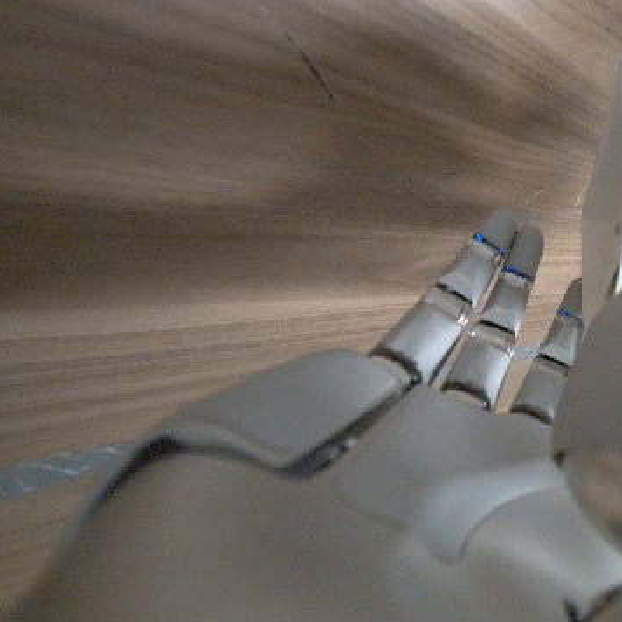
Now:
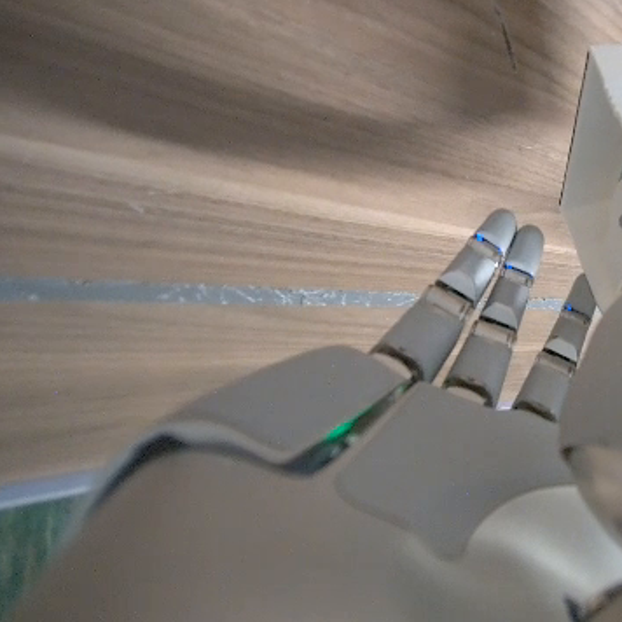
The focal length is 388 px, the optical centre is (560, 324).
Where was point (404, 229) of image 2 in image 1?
[265, 318]
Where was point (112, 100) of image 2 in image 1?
out of view
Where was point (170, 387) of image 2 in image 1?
out of view
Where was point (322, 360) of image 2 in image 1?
on the gripper
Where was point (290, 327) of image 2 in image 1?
hidden
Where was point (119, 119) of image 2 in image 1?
out of view
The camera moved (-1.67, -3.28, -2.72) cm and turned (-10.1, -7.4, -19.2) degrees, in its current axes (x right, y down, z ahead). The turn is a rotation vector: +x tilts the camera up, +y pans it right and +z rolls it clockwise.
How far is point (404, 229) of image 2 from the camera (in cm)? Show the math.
Same point in image 1: (265, 318)
Lens distortion: small, but non-square pixels can throw off triangulation
Depth by eye: about 25.1 cm
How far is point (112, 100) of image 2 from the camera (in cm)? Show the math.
Same point in image 1: out of view, so can't triangulate
Depth by eye: about 14.2 cm
